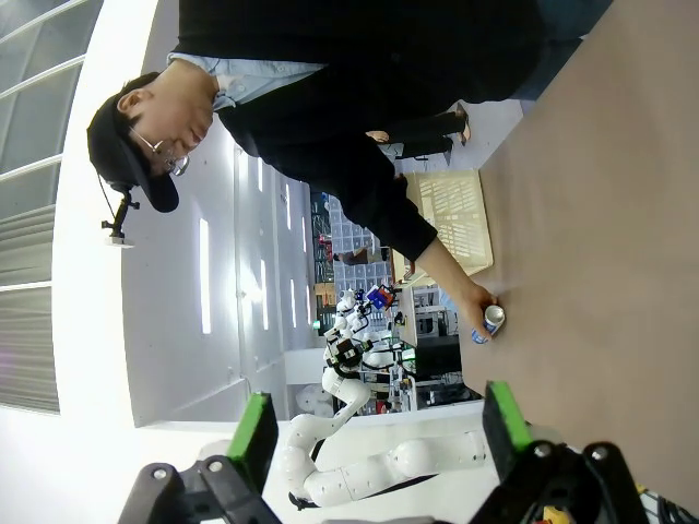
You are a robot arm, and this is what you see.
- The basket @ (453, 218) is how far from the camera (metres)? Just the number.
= 0.90
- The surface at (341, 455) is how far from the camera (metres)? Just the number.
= 1.90
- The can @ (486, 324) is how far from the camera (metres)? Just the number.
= 0.87
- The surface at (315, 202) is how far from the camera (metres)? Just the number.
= 6.71
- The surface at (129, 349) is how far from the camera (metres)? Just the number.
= 2.07
